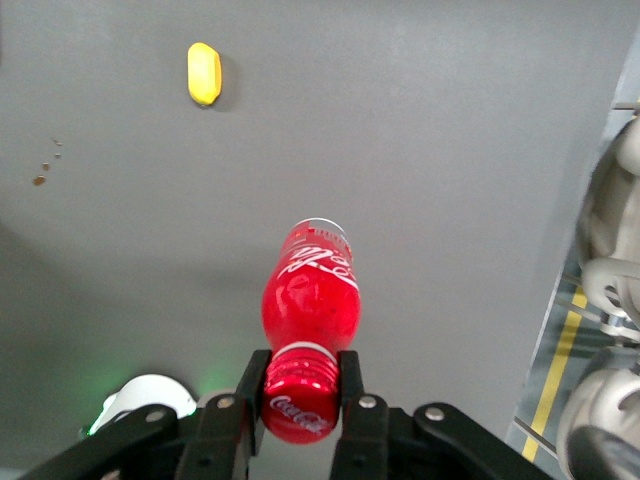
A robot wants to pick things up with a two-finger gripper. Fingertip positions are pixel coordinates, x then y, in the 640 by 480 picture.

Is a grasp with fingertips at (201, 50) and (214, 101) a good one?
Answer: No

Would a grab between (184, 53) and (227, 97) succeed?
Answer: Yes

